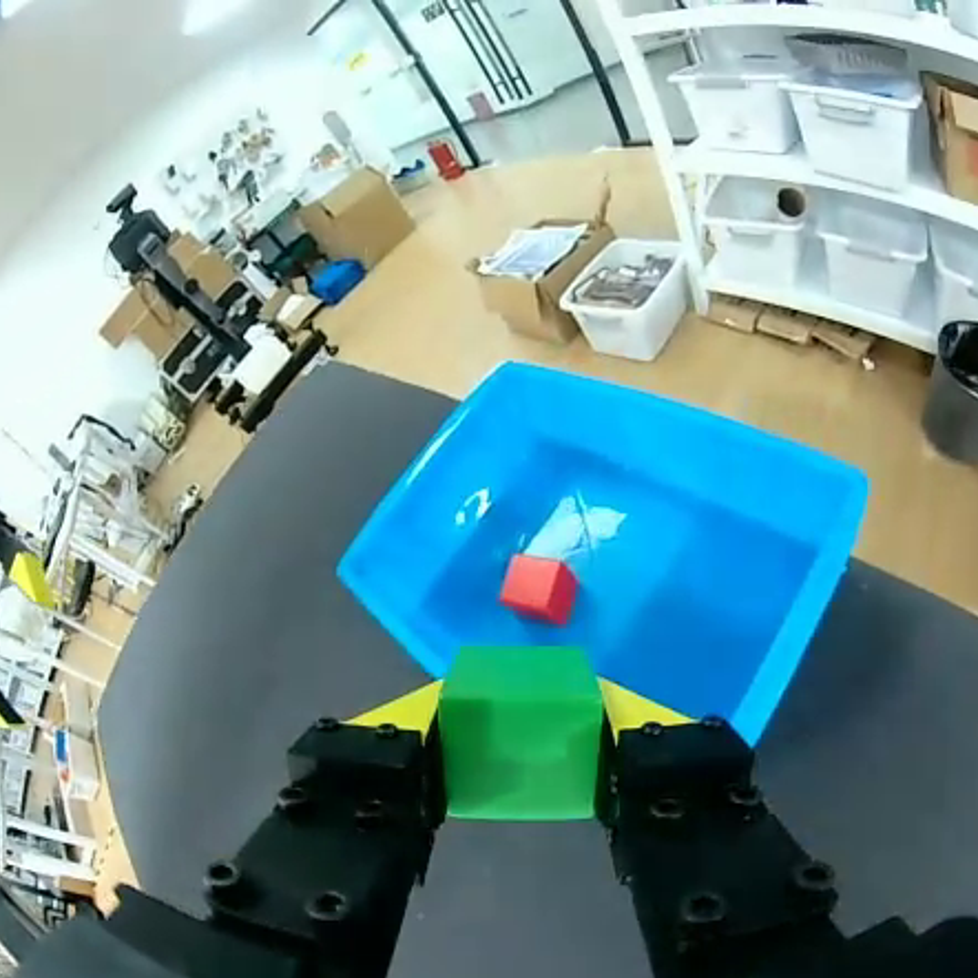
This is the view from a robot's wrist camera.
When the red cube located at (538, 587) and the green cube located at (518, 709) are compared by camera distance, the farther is the red cube.
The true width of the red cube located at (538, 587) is 4 centimetres.
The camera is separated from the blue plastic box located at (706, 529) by 25 centimetres.
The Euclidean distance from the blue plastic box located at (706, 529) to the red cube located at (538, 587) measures 10 centimetres.
